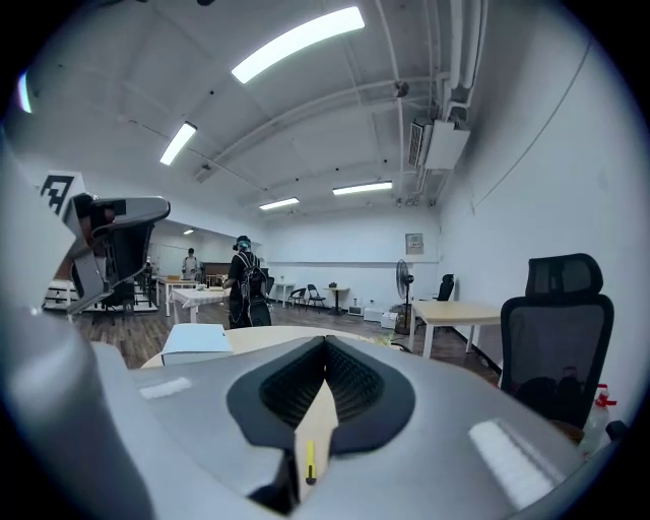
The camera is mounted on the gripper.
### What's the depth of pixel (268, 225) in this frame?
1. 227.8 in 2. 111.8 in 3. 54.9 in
1

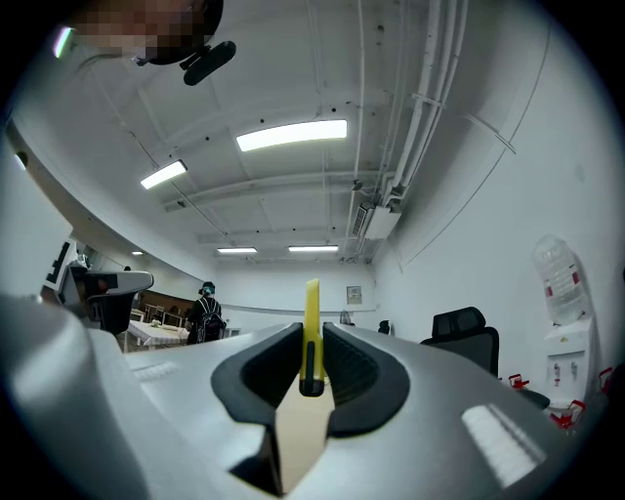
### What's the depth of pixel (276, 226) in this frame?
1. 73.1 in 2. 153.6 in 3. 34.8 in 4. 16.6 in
2

